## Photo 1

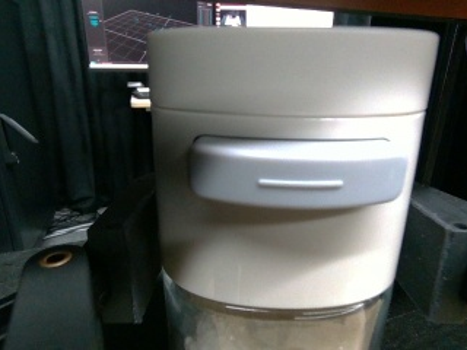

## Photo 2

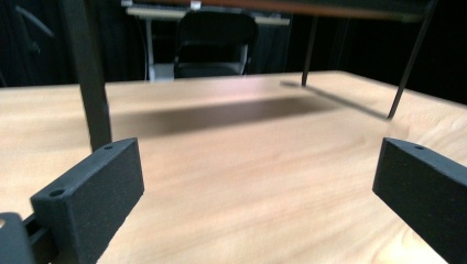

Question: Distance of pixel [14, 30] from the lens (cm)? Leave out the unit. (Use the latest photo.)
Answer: 104.7

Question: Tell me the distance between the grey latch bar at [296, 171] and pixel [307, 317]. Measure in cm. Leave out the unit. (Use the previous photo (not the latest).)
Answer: 3.3

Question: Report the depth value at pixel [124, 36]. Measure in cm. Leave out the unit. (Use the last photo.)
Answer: 170.8

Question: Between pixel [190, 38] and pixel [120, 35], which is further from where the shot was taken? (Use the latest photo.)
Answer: pixel [120, 35]

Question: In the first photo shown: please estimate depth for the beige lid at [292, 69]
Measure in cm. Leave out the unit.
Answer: 5.1

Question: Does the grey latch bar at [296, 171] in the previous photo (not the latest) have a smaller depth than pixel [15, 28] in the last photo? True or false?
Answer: True

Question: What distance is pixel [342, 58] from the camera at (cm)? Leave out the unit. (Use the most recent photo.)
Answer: 142.6

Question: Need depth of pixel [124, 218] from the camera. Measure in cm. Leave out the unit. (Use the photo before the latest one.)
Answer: 7.4

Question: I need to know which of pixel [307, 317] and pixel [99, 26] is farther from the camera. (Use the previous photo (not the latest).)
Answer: pixel [99, 26]

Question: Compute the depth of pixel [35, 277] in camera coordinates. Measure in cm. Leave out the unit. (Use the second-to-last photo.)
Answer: 6.0

